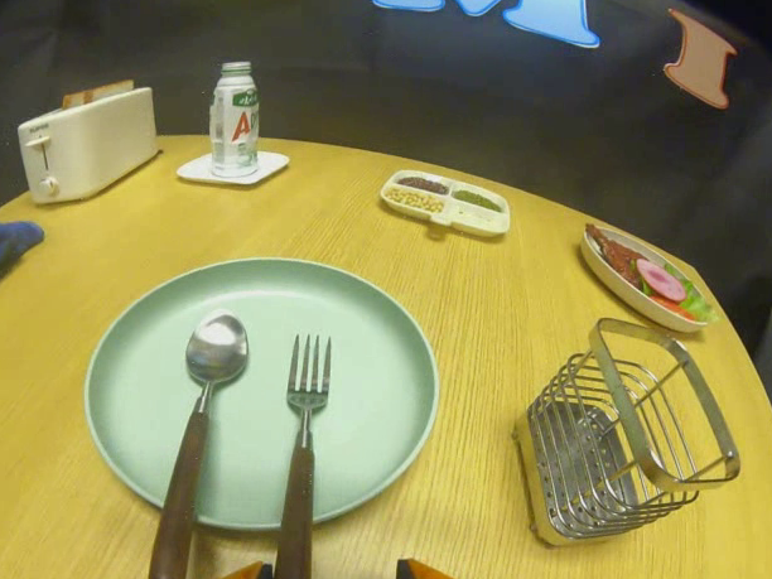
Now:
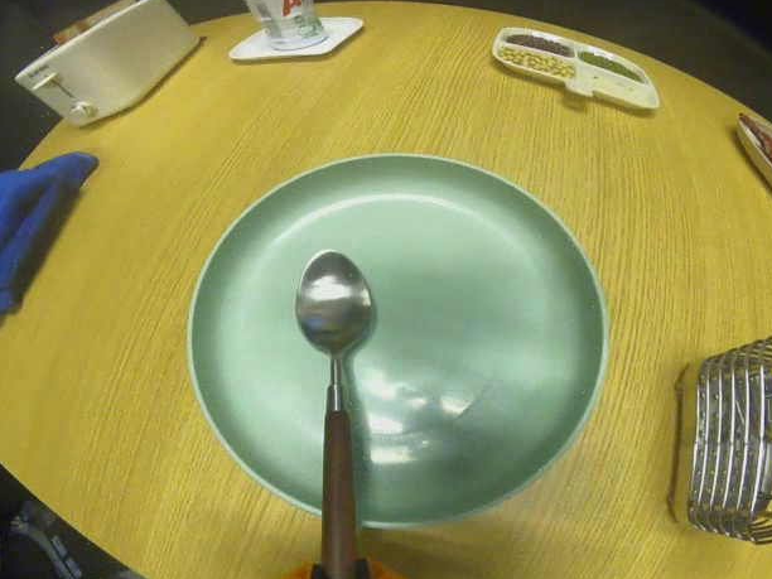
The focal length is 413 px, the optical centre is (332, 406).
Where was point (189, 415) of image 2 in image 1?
[61, 452]
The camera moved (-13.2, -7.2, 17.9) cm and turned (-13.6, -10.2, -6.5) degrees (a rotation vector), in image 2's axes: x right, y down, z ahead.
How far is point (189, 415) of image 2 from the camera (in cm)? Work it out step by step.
Match in image 1: (61, 452)
Lens distortion: too large to triangulate
Depth ≈ 23.2 cm
